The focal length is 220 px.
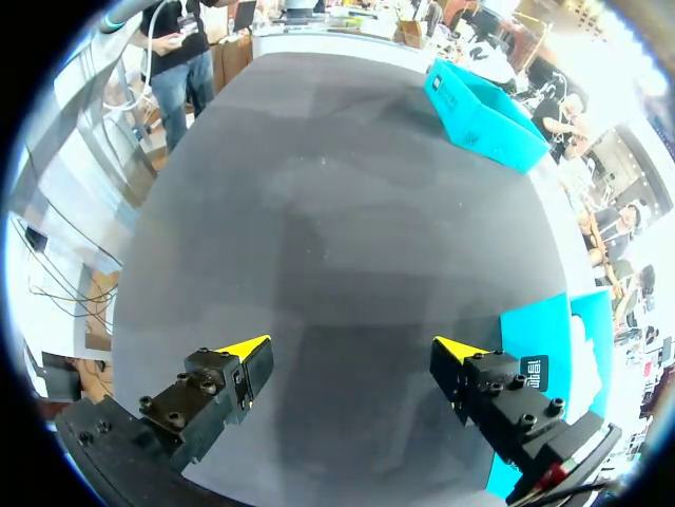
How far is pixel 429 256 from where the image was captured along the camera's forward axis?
324 millimetres

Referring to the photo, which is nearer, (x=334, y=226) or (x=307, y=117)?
(x=334, y=226)

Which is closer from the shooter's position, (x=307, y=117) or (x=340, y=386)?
(x=340, y=386)

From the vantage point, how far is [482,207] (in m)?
0.39

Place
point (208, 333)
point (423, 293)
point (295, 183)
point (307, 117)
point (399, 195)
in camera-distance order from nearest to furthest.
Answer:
point (208, 333)
point (423, 293)
point (295, 183)
point (399, 195)
point (307, 117)

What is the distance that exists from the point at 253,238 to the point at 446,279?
11.31 inches

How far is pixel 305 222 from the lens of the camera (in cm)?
30.7

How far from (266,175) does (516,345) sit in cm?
48.6

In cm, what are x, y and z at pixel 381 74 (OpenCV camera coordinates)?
(10.2, -65.6, 57.8)

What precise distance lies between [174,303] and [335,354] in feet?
0.76

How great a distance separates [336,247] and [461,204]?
0.26 metres

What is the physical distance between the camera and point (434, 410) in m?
0.24

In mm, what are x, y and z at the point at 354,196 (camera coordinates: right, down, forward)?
(4, -99, 339)

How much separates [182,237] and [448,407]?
46.3 cm

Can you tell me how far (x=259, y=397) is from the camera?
0.696ft

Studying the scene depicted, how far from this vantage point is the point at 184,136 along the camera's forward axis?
33.6 centimetres

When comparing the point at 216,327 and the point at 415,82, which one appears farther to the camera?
the point at 415,82

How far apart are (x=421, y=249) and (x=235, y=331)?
11.14 inches

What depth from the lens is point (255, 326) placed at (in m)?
0.24

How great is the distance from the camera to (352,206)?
0.33 meters

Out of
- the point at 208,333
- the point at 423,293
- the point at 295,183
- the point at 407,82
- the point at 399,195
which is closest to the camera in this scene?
the point at 208,333

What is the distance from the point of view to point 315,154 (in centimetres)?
36.1

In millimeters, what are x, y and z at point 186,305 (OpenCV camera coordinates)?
(-223, 61, 231)
